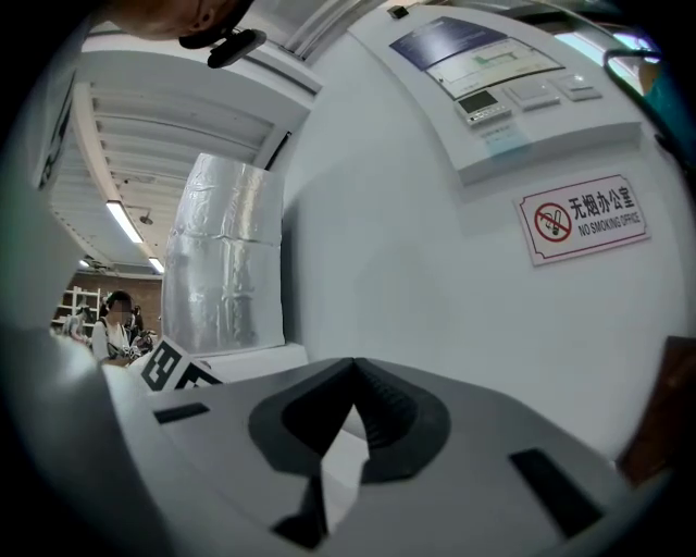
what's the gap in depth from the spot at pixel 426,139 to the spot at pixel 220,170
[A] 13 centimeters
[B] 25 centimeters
[A] 13 centimeters

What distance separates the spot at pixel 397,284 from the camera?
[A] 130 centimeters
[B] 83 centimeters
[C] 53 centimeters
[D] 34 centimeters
[D] 34 centimeters

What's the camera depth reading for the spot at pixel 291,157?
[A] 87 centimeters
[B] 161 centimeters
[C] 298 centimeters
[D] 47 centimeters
[A] 87 centimeters

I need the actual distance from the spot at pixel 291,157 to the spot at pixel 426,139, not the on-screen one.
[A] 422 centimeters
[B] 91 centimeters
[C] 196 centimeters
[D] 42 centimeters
[B] 91 centimeters

